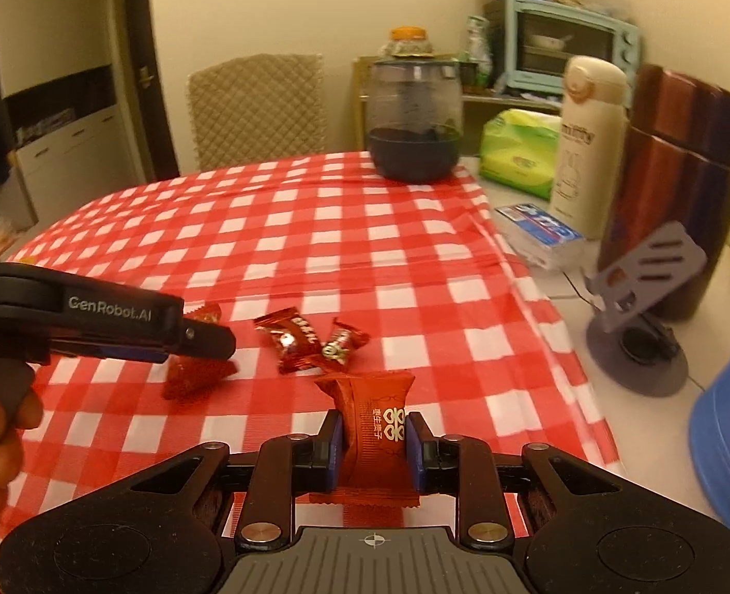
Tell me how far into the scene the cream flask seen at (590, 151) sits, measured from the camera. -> Looks like 30.6 cm.
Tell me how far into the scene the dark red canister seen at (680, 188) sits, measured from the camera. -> Looks like 20.4 cm.
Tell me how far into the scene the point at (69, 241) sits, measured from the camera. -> Looks like 46.1 cm.
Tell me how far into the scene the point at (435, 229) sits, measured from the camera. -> Looks like 36.6 cm.
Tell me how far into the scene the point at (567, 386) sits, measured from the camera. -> Looks like 20.6 cm.
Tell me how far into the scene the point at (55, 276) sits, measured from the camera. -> Looks like 10.1 cm.
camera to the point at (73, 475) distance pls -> Estimated at 17.1 cm.
